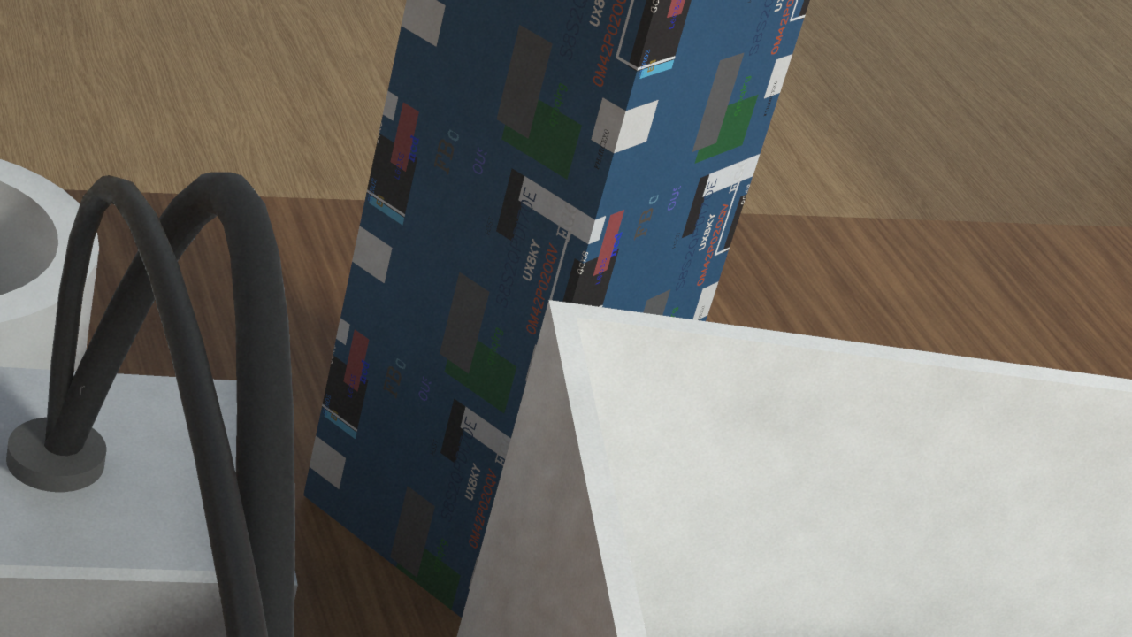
**Question:** what is distance of the spot at pixel (295, 605) to the camera
**Answer:** 54.1 centimeters

**Question:** Now determine: the spot at pixel (520, 181) or the spot at pixel (1102, 195), which is farther from the camera?
**Answer:** The spot at pixel (1102, 195)

**Question:** Please report the distance between the lens and the spot at pixel (424, 464).
**Answer:** 54.2 centimeters

**Question:** The spot at pixel (762, 157) or the spot at pixel (87, 450): which one is nearer the camera?
**Answer:** The spot at pixel (87, 450)

**Question:** How far does the spot at pixel (649, 548) lie from the point of view of this shot?
**Answer:** 51.2 centimeters

